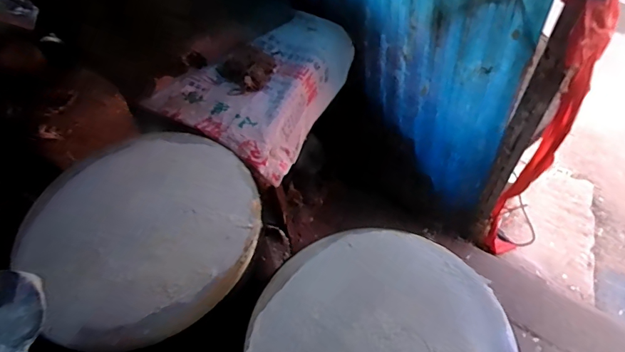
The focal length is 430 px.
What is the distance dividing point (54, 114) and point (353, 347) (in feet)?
2.329

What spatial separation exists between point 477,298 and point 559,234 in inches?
51.07

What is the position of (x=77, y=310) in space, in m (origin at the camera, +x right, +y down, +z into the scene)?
(-0.330, 0.189, 0.623)

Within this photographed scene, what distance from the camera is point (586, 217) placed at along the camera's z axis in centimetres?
177.5

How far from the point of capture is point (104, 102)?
93.2 cm

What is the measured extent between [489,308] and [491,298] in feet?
0.057

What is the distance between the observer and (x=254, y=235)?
2.206 feet

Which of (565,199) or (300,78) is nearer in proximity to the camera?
(300,78)

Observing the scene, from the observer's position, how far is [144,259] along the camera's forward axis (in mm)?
655

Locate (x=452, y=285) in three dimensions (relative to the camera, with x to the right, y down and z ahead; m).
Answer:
(0.211, 0.165, 0.637)

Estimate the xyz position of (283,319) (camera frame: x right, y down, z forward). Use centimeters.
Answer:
(-4.0, 20.6, 61.7)

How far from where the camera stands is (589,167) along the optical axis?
80.70 inches

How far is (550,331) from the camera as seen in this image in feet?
4.511

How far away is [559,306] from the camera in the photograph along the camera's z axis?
141.2 centimetres

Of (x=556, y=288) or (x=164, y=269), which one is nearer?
(x=164, y=269)

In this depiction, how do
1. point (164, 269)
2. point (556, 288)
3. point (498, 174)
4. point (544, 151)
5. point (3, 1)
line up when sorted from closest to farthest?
point (164, 269) → point (3, 1) → point (544, 151) → point (498, 174) → point (556, 288)

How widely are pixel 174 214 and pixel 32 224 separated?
222mm

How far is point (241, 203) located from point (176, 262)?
131 mm

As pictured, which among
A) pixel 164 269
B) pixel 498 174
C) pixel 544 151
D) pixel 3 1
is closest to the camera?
pixel 164 269

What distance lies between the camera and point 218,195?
71.5 cm

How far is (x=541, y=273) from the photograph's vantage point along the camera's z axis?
1465 mm

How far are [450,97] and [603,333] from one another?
0.974 m

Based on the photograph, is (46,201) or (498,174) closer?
(46,201)
